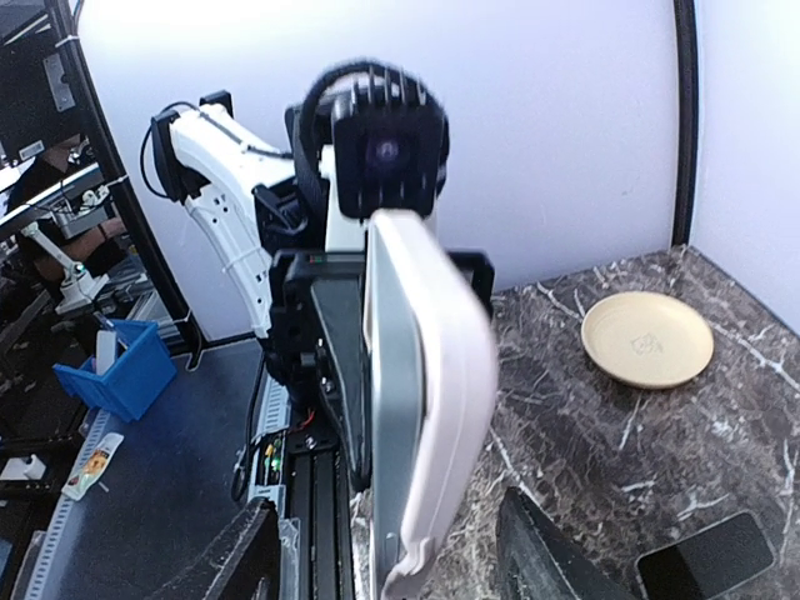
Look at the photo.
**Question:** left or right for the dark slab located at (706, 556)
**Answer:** Right.

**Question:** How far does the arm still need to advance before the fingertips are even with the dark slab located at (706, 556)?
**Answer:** 8.8 cm.

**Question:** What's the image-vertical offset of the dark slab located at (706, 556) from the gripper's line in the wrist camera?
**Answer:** 25.6 cm down.

